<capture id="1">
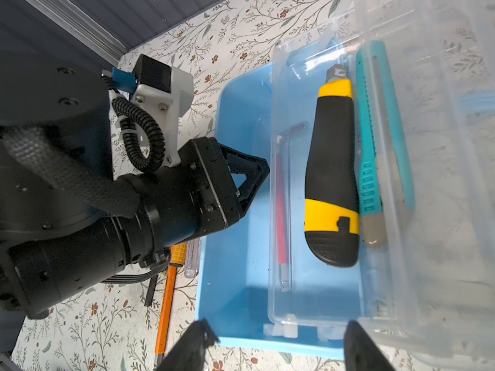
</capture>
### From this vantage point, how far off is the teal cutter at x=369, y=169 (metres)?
Estimated at 0.173 metres.

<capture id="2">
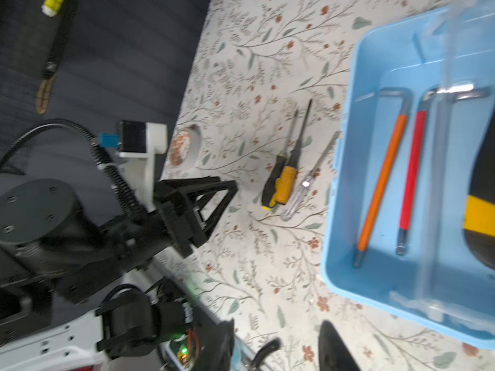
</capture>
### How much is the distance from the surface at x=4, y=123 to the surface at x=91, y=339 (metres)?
Just about 0.407 metres.

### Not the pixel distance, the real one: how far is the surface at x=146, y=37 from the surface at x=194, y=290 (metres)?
0.572 metres

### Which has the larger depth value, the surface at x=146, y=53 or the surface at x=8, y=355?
It would be the surface at x=146, y=53.

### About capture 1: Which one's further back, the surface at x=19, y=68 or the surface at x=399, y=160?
The surface at x=399, y=160 is more distant.

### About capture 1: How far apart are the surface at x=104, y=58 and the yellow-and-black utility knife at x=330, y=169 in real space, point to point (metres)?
Roughly 0.838 metres in a straight line.

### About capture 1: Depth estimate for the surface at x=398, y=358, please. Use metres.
Roughly 0.199 metres.

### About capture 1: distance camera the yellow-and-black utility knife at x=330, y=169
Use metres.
0.187 metres.

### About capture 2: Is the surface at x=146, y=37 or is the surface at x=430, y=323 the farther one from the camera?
Farther: the surface at x=146, y=37

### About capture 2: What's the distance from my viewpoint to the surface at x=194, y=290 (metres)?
The surface at x=194, y=290 sits about 0.529 metres away.

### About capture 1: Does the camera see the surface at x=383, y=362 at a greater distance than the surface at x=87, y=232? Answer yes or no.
no

